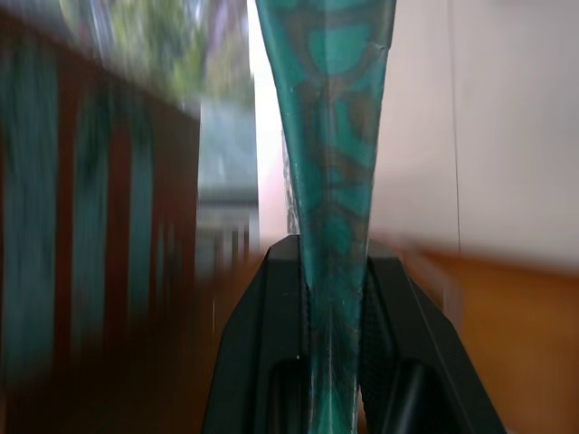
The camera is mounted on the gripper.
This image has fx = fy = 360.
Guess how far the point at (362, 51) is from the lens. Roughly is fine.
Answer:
Approximately 70 millimetres
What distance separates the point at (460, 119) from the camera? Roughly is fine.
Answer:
Approximately 339 millimetres
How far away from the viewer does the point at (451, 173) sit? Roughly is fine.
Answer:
Approximately 350 millimetres
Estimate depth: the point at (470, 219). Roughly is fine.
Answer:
Approximately 338 millimetres
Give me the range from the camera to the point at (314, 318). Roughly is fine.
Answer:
Approximately 72 millimetres
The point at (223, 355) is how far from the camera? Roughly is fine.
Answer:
Approximately 62 millimetres
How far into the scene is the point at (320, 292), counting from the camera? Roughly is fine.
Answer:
Approximately 71 millimetres
